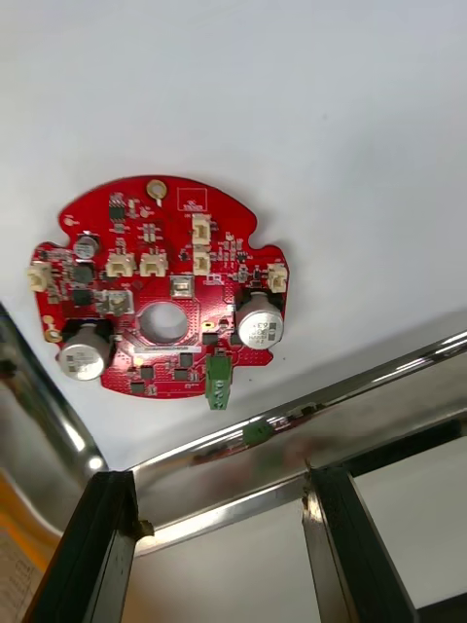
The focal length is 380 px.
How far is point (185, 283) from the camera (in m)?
0.136
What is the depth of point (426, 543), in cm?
20.0
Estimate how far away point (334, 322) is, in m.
0.157
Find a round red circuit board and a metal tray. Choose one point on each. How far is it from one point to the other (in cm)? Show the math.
Round red circuit board: at (161, 286), depth ≈ 13.7 cm
Metal tray: at (292, 419), depth ≈ 16.1 cm
Gap in the image plane ≈ 7.5 cm
Depth gap = 16.1 - 13.7 = 2.4 cm
Straight-line distance = √(gap in the image plane² + depth gap²) = √(7.5² + 2.4²) = 7.9 cm
